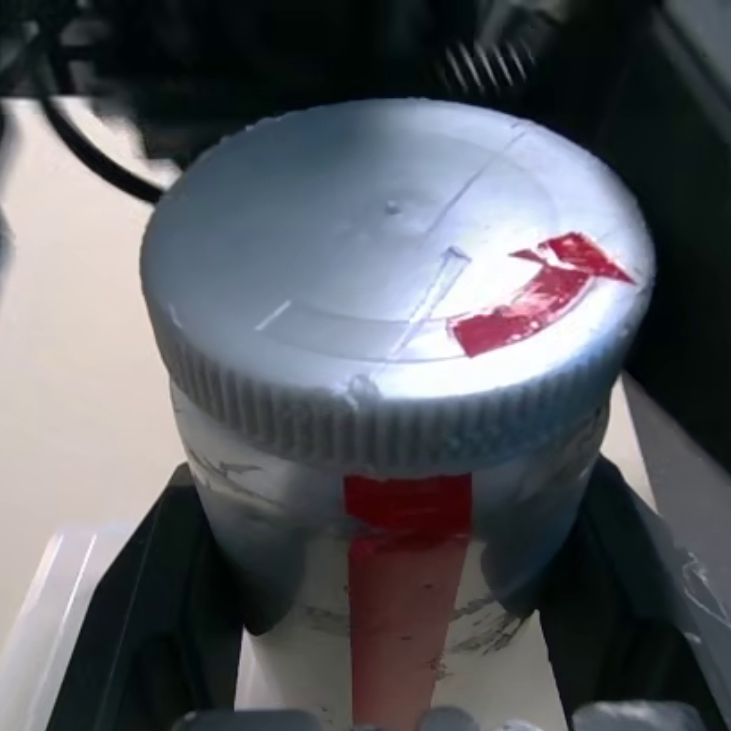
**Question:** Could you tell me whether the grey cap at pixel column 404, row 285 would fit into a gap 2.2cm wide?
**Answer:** no

